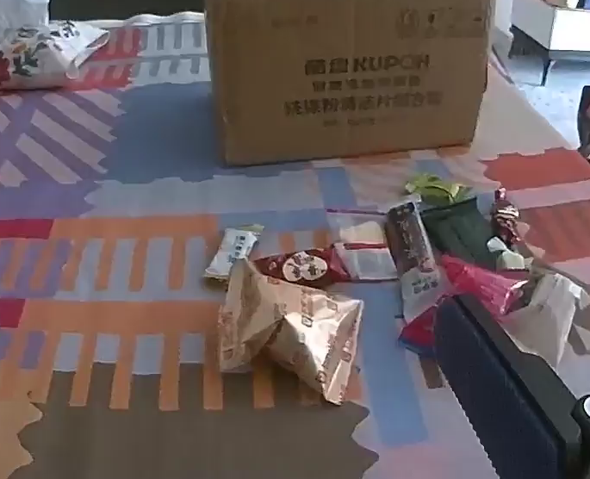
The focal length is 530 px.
1. Under 0.6 m from the camera, point x=567, y=287? Write 1 for yes and 0 for no.
1
2. Of the two, point x=450, y=214 and point x=114, y=304, which one is farther back?
Point x=450, y=214 lies farther out.
3. What's the camera depth reading for point x=88, y=214, in m?
Roughly 0.379 m from the viewpoint.
4. In this picture, how far from the camera is point x=36, y=139, in m?
0.465 m from the camera.
5. Which is closer to the camera if you compare point x=580, y=208 and point x=77, y=465?
Looks like point x=77, y=465.
